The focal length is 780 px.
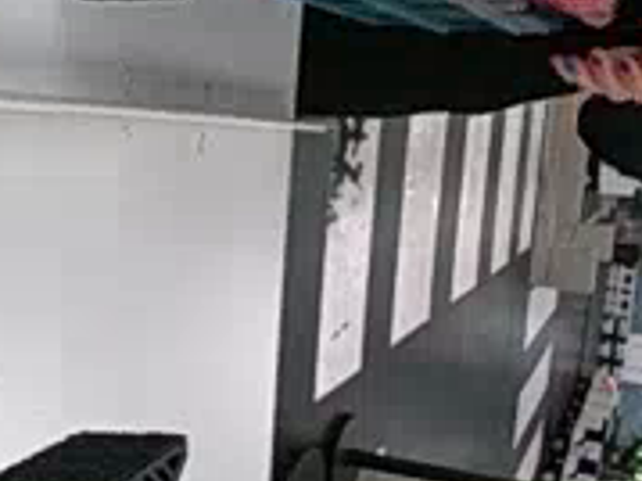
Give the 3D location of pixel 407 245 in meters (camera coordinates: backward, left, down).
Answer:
(-3.428, -0.387, 0.023)

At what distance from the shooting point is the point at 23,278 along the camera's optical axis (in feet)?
1.543

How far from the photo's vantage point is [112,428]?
55.9 cm

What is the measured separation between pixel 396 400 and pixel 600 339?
39.551 feet

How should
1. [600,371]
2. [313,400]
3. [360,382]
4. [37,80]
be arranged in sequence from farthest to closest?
[600,371]
[360,382]
[313,400]
[37,80]

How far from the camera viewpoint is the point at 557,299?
28.336 ft

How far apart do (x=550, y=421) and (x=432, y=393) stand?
19.523 ft

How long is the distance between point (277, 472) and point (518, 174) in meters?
3.496

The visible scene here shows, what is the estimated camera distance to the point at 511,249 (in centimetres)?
565.1

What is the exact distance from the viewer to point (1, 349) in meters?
0.465

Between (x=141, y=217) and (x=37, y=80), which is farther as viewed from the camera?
(x=141, y=217)

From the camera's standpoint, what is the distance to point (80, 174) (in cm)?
49.7

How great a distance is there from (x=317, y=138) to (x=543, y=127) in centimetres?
429.4

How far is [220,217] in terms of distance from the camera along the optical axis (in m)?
0.636

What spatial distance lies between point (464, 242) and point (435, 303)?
21.02 inches

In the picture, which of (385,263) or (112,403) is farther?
(385,263)

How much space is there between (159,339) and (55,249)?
0.127m

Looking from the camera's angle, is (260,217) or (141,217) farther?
(260,217)

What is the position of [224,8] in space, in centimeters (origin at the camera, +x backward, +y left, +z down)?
(-61.2, 7.1, -17.7)

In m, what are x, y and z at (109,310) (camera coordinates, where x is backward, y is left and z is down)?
(-0.538, 0.132, 0.044)

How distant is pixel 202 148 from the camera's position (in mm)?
603

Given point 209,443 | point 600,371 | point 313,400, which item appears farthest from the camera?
point 600,371

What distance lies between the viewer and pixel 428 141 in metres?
3.519
